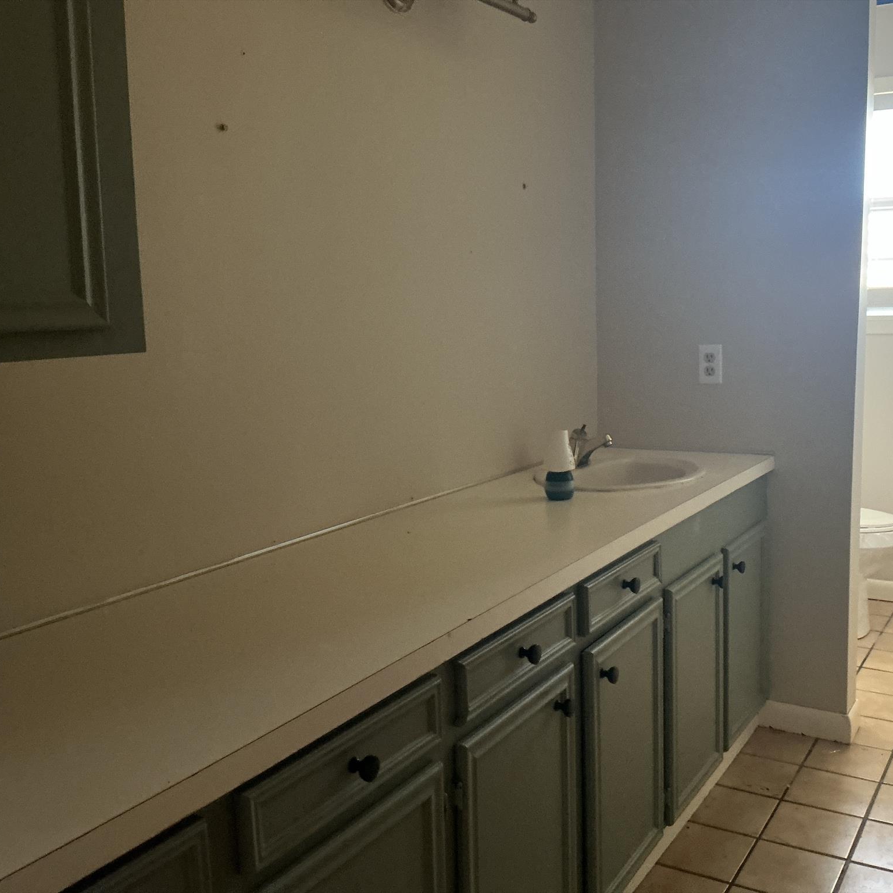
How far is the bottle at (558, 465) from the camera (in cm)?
229.3
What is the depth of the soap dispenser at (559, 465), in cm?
229.3
